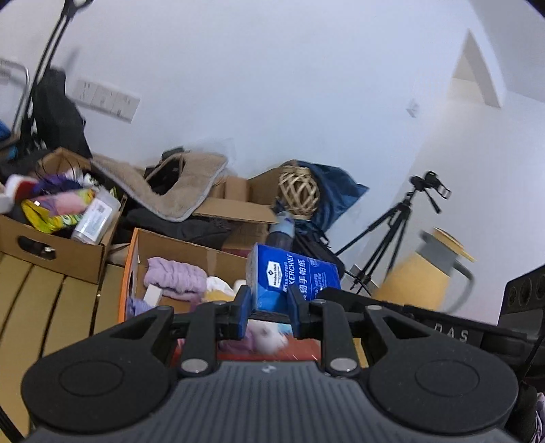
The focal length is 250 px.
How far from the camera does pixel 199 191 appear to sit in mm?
553

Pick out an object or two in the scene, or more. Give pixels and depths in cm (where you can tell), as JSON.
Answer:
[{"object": "lilac towel", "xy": [175, 274], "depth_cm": 37.2}, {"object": "slatted wooden table", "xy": [40, 307]}, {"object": "orange-edged cardboard box", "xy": [130, 269], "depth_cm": 29.8}, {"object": "yellow jug", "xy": [425, 273], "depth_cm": 40.1}, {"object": "beige mat", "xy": [190, 184], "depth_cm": 56.2}, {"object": "tripod", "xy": [385, 242], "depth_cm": 109.1}]

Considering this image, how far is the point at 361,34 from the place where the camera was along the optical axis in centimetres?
83.6

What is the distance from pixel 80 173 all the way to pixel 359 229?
1.318 metres

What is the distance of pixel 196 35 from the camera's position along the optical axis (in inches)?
25.78

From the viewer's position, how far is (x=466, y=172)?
1.813 meters

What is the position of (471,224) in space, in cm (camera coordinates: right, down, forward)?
(175.3, -4.1, 170.3)

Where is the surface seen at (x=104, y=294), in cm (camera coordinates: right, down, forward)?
(-23.9, 9.4, 30.2)

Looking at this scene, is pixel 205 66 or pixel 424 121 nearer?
pixel 205 66

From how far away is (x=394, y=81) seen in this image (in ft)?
3.323

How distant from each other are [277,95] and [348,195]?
0.477 meters

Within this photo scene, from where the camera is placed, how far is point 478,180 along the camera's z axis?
170.1 cm

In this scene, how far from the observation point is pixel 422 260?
415 millimetres

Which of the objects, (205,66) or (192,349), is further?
(205,66)

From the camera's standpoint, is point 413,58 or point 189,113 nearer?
point 189,113

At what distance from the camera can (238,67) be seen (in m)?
0.768

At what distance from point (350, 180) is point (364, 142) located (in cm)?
30.4

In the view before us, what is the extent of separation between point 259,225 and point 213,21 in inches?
28.75
